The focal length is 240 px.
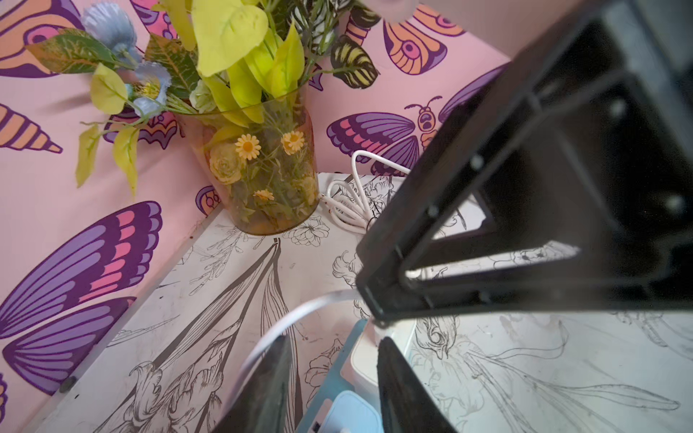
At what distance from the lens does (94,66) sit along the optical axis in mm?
220

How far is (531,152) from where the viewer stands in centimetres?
6.5

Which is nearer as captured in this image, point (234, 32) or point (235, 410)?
point (235, 410)

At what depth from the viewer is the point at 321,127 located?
44.4 cm

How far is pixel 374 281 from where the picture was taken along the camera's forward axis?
0.249 feet

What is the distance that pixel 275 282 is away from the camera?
0.29 meters

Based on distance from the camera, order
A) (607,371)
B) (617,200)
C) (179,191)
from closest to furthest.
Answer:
(617,200)
(607,371)
(179,191)

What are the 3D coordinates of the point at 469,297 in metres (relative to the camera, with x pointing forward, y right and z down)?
(0.069, 0.038, 0.023)

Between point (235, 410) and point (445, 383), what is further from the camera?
point (445, 383)

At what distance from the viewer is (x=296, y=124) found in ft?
0.94

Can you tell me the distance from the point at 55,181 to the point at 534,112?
0.36 meters

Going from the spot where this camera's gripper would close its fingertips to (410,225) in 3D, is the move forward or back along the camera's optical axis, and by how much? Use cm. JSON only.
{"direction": "back", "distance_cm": 2.5}

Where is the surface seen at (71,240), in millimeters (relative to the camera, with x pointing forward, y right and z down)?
(249, -271, 28)

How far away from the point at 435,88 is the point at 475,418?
364 mm

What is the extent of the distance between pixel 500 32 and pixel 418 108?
30.7 cm

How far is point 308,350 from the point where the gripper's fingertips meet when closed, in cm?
15.3

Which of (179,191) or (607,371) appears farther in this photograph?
(179,191)

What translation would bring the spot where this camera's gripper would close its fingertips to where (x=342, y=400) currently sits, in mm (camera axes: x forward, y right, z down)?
(42, 4, 49)

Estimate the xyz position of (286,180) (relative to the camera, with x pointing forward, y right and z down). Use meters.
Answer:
(0.311, -0.063, -0.037)

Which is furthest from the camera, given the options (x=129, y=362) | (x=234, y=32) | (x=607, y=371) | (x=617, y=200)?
(x=129, y=362)

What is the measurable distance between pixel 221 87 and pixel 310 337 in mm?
244

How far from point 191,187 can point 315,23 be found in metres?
0.29

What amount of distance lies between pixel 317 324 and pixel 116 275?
0.25 meters

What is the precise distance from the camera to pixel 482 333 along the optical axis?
0.732ft

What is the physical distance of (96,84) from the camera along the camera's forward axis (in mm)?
174

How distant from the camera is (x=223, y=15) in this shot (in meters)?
0.14

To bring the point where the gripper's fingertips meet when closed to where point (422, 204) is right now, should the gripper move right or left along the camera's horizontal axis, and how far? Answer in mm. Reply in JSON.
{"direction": "right", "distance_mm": 24}
